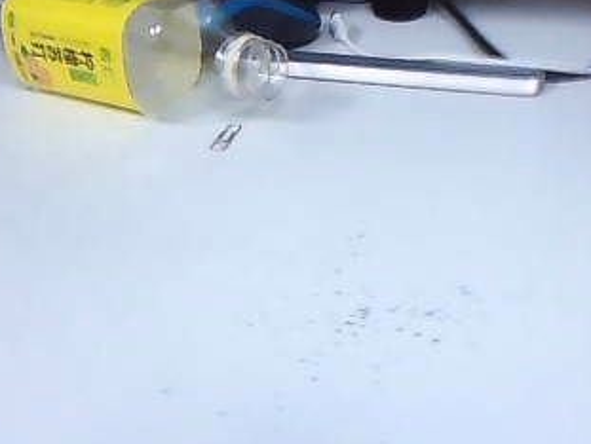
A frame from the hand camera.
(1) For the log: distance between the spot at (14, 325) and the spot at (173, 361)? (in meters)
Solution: 0.062 m
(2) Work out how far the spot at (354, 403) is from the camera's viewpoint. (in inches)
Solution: 10.5 in
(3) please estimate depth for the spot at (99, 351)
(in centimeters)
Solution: 29.7 cm
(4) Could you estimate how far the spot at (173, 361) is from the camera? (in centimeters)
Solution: 28.9 cm
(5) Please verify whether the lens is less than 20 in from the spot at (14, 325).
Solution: Yes
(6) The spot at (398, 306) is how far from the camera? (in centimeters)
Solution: 30.2 cm
